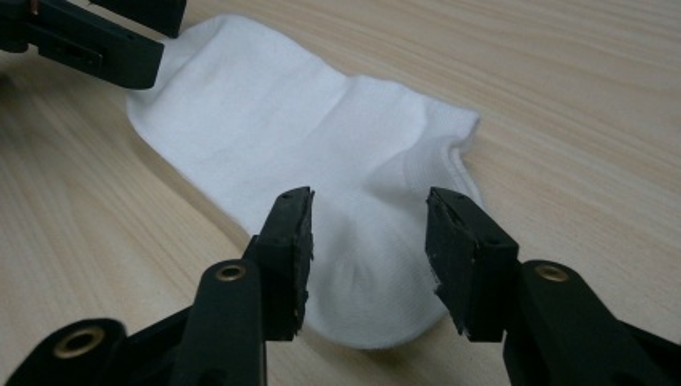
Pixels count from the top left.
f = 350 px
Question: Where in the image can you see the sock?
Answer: (322, 129)

